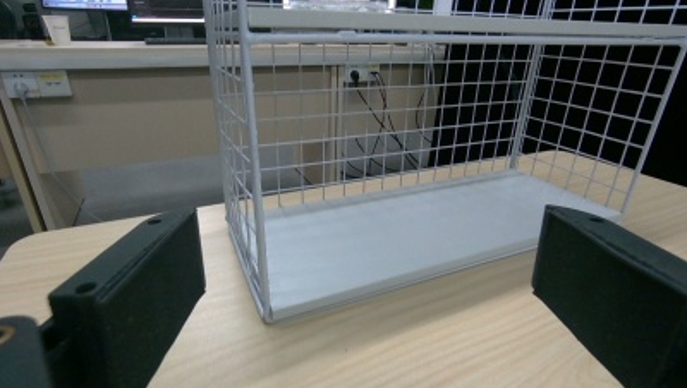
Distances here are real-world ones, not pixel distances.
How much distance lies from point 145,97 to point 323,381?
138.9 centimetres

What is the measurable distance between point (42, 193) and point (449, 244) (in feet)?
4.93

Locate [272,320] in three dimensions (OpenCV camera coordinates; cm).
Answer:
(-5.0, 8.8, 25.9)

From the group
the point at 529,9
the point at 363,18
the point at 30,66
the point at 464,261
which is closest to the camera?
the point at 363,18

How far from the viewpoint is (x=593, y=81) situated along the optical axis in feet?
3.89

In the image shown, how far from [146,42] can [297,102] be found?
2.199ft

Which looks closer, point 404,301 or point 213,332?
point 213,332

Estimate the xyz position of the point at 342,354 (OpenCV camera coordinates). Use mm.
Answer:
(-1, 104, 240)

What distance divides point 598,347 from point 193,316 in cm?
25.4

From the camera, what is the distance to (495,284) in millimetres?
319

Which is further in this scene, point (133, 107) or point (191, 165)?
point (191, 165)

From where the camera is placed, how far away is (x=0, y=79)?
1123 millimetres

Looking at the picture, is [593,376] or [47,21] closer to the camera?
[593,376]

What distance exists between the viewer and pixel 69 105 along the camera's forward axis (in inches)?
48.65

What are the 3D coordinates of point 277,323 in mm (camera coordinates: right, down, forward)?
(-47, 92, 263)

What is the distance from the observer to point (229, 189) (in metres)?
0.36

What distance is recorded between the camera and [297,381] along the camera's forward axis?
220 mm

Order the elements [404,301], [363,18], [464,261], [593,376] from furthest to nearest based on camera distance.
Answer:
[464,261] → [404,301] → [593,376] → [363,18]

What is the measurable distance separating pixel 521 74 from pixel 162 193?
178.0cm

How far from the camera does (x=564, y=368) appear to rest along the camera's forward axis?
0.24 m

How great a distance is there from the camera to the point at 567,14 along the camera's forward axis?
47.42 inches

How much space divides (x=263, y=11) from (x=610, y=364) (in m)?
0.19

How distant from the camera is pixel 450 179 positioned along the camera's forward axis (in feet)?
1.62
